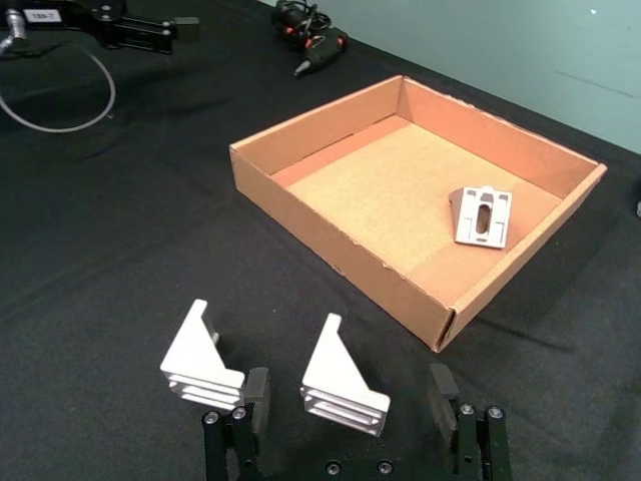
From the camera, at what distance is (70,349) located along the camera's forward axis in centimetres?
21.9

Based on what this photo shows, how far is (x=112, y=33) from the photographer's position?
11.91 inches

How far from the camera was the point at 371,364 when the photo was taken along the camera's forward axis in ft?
0.72

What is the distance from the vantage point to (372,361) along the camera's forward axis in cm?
22.0

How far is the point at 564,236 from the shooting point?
29.5 cm

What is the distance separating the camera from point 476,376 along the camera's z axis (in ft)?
0.71

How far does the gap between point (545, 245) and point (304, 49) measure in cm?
37.7

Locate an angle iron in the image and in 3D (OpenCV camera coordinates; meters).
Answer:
(339, 373), at (0.009, 0.059, 0.177)

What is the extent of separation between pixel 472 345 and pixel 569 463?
0.227 ft

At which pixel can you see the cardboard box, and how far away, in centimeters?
[331, 233], 24.5 centimeters

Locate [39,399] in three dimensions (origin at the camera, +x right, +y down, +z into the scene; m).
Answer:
(-0.143, 0.081, 0.199)

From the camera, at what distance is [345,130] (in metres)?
0.37

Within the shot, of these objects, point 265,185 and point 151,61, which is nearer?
point 265,185

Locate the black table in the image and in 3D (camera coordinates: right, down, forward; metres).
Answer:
[101,220], at (-0.162, -0.015, 0.290)

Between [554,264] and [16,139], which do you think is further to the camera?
[16,139]

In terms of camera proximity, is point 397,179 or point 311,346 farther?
point 397,179

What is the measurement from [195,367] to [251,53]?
0.46 metres

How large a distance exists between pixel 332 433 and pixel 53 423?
0.448 ft

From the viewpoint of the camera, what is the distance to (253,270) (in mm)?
263

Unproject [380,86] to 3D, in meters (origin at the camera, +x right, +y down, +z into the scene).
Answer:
(0.057, -0.146, 0.372)
